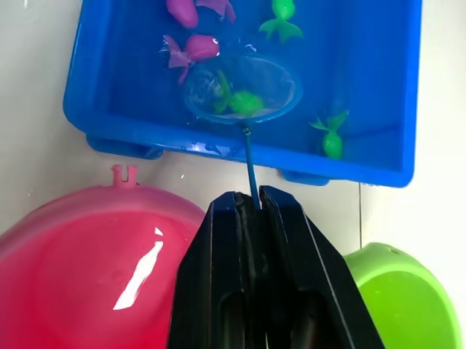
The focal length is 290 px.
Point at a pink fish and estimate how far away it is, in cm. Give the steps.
Location: (201, 46)
Edge pixels: (170, 59), (218, 50)
Size in the image = √((218 - 170)² + (59 - 50)²) = 49 px
Real size ≈ 3.5 cm
Depth = focal length · real size / size in the image = 290 · 3.5 / 49 = 20.7 cm
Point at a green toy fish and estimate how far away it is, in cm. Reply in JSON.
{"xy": [292, 30], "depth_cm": 23.1}
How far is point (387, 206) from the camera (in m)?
0.285
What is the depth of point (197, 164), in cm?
21.3
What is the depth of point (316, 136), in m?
0.244
